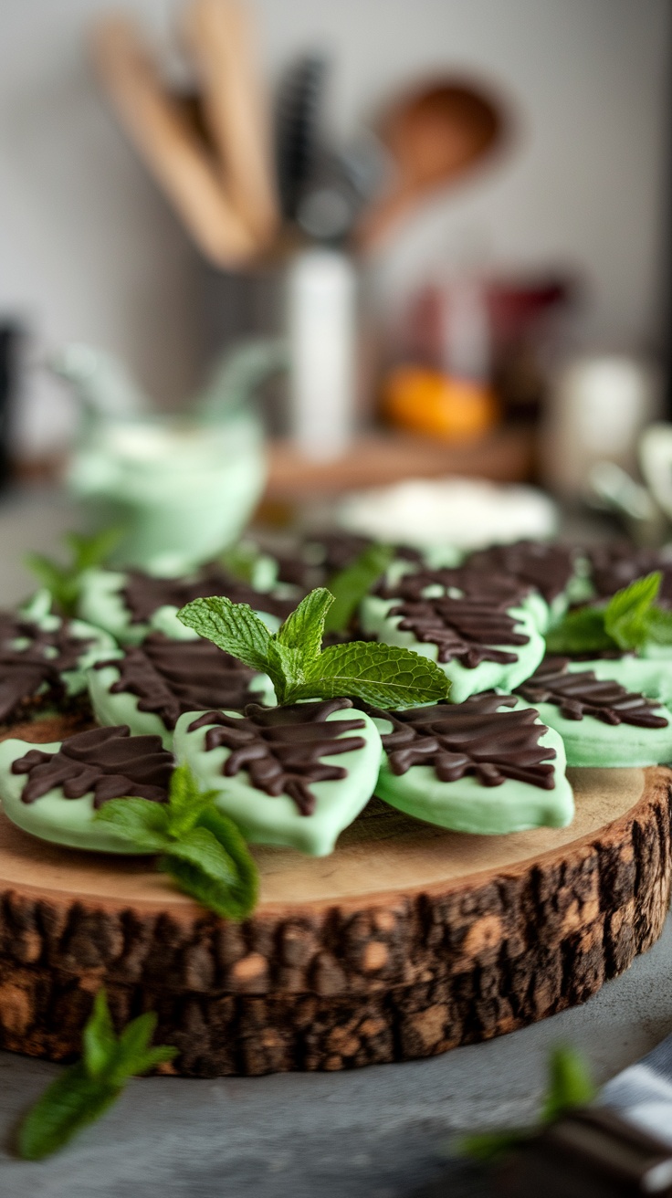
Estimate the camera's range to the wooden spatula at 170,145. No need to be exact. Spell it out. -> forty-two inches
How far away does the surface at 513,1006 sit from the point where this was shot? No need to be exact. Spell it out. -> eighteen inches
For the log: distance between the surface at 357,38 and the mint green cookie at 281,806? No need to be exact. Spell it out. -> thirty-three inches
What's the length of the vector from the wooden spatula at 170,145 to the mint sprig at 311,661? No need to be exact. Spell it out. -> twenty-six inches
Say whether the surface at 16,236 sits closer to the lens than the mint sprig at 311,661 does. -> no
